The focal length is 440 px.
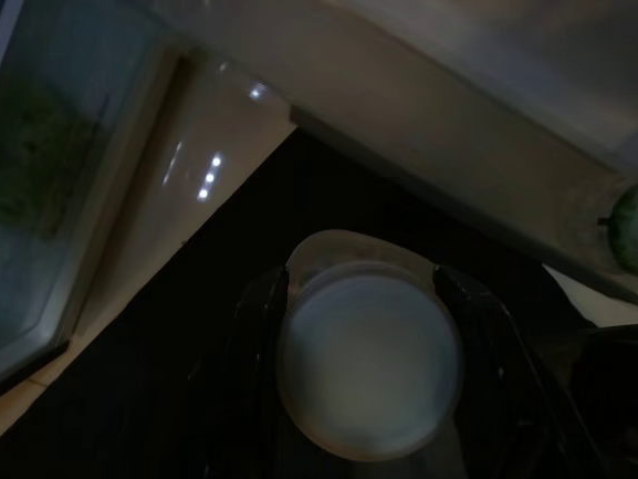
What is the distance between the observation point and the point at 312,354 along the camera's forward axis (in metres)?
0.08

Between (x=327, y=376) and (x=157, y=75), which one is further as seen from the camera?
(x=157, y=75)

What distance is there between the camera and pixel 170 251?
1.825 ft

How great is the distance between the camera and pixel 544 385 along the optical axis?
0.07 meters

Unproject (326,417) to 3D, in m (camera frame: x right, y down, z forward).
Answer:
(0.001, 0.032, 0.079)

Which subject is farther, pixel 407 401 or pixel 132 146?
pixel 132 146

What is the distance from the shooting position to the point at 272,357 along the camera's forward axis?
0.08 metres

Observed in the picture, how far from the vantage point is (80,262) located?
0.49m

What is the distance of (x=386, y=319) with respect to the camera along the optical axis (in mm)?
82

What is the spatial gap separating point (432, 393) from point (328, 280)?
28 mm

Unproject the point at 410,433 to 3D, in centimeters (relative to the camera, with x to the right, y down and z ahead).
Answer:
(1.6, 3.5, 7.9)

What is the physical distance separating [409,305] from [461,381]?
0.02m

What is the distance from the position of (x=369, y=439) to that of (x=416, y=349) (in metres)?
0.02

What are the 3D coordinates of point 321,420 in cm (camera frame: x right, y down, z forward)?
(0.0, 3.2, 7.9)

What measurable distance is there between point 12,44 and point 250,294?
1.108 feet

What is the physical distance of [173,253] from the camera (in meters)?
0.56

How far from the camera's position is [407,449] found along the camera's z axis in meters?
0.08

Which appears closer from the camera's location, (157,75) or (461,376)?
(461,376)

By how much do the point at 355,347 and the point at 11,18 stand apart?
1.110ft

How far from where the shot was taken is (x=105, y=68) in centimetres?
42.5
